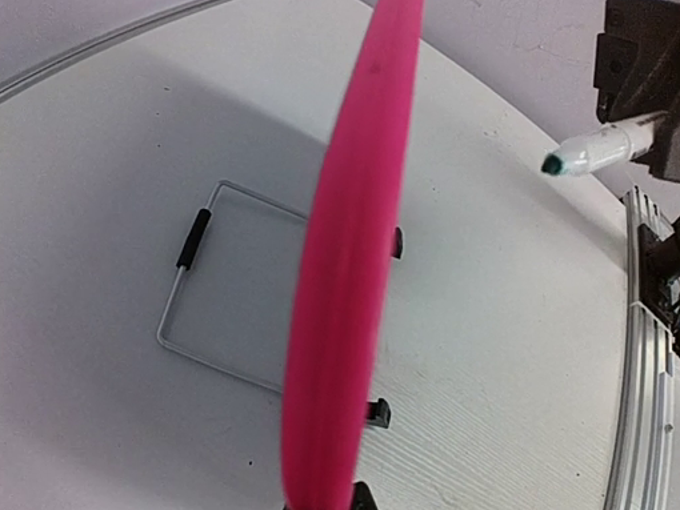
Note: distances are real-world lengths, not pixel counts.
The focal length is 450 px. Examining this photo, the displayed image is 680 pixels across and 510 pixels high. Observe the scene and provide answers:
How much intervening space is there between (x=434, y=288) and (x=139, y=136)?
30.5cm

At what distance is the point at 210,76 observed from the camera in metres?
0.458

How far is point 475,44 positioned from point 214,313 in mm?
650

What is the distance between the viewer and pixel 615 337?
491 millimetres

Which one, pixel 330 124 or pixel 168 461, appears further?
pixel 330 124

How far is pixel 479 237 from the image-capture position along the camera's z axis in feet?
1.568

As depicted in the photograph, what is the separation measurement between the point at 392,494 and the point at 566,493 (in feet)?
0.608

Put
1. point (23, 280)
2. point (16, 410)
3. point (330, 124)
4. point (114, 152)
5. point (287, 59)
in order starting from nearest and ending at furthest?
point (16, 410), point (23, 280), point (114, 152), point (330, 124), point (287, 59)

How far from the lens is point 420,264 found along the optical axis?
1.385ft

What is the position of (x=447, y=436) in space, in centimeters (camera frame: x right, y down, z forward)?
(8.5, 14.3, 33.3)

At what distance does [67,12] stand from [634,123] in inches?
20.60

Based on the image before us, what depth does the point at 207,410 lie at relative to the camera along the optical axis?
27.7 cm

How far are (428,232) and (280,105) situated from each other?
208 mm

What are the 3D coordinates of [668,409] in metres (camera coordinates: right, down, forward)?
(0.417, 0.192, 0.448)

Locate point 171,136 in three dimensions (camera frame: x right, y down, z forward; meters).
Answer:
(-0.155, -0.110, 0.391)

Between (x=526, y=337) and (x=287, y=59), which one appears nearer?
(x=526, y=337)

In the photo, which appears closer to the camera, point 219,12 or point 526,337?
point 526,337

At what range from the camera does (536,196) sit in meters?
0.581

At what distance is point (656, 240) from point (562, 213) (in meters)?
0.247

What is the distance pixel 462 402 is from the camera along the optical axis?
0.356m

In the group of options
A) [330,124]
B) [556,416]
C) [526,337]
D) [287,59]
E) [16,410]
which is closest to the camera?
[16,410]

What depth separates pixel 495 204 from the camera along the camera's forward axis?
0.527 m

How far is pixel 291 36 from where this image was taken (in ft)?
1.865
